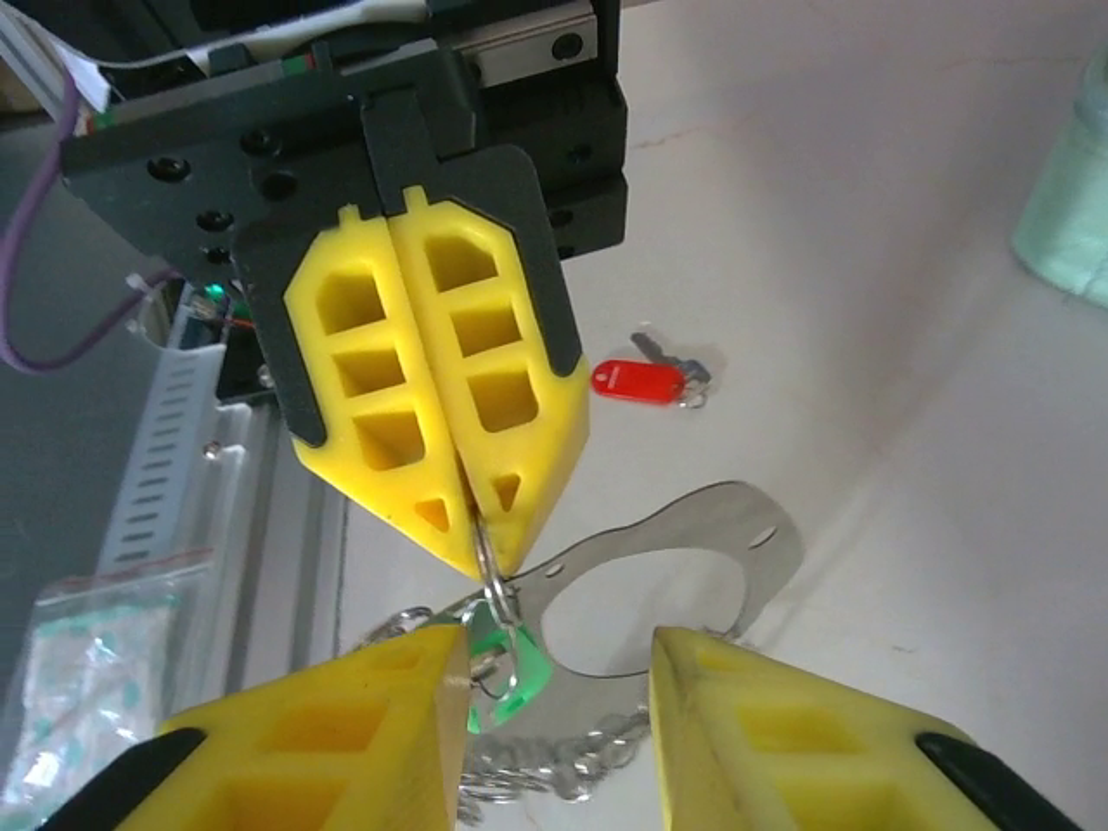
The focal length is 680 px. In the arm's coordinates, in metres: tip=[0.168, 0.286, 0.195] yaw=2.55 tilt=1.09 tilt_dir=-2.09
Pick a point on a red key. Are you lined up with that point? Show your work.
Red key: at (641, 378)
Going straight down, the gripper lands at: (634, 806)
Error right in the picture ≈ 0.016 m
Error up in the picture ≈ 0.188 m
Picture right, in the arm's axes = (cos(yaw), sin(yaw)) = (cos(2.55), sin(2.55)) = (-0.830, 0.558)
Picture up, in the arm's axes = (-sin(yaw), cos(yaw)) = (-0.558, -0.830)
Move = error right · picture right + error up · picture up = 0.016 · (-0.830, 0.558) + 0.188 · (-0.558, -0.830) = (-0.118, -0.147) m
Goal = tip + move = (0.168, 0.286) + (-0.118, -0.147) = (0.050, 0.139) m
Length of the move = √((-0.118)² + (-0.147)²) = 0.189 m
Lined up (within 0.02 m)? 0.189 ≥ 0.02, so no
